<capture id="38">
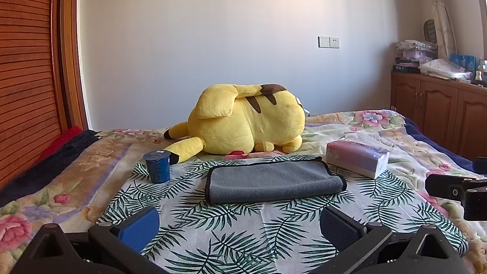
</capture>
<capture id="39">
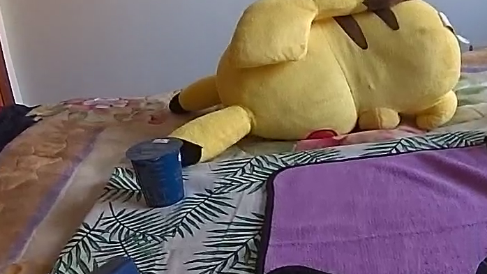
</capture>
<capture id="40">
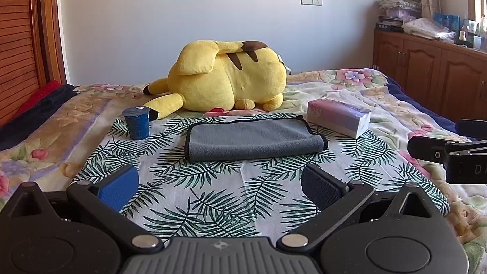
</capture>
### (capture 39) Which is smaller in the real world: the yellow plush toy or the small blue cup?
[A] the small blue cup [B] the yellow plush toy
[A]

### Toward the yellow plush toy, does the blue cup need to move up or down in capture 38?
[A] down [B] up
[B]

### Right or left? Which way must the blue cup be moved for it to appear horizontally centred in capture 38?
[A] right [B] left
[A]

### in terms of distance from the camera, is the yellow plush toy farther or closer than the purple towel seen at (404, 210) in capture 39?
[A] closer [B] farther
[B]

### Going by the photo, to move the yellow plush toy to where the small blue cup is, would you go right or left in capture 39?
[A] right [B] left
[B]

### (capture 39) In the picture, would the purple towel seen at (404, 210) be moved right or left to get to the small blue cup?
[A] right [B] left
[B]

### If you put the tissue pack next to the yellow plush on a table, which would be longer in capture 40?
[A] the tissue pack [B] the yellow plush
[B]

